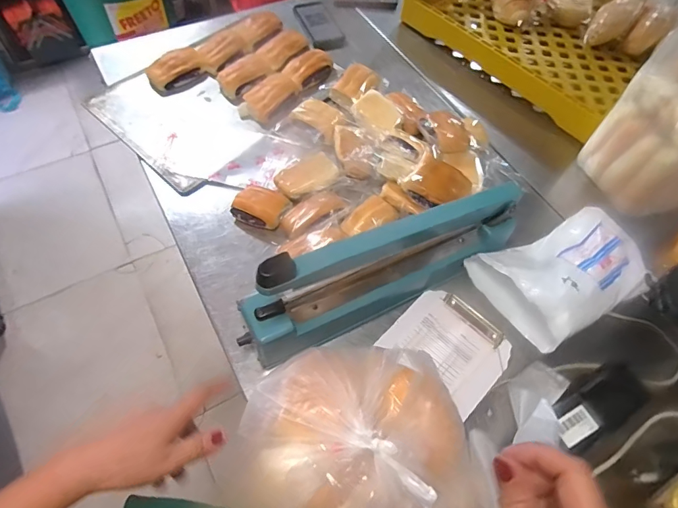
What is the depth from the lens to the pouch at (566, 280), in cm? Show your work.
Opposite edges: (499, 312), (624, 231)
Physical size across the line of sight ≈ 21.8 cm
Size in pixels = √((624 − 499)² + (312 − 231)²) = 149 px
Focal length ≈ 420 px
Distance = focal length × physical size ÷ size in pixels = 420 × 21.8 ÷ 149 = 61.4 cm
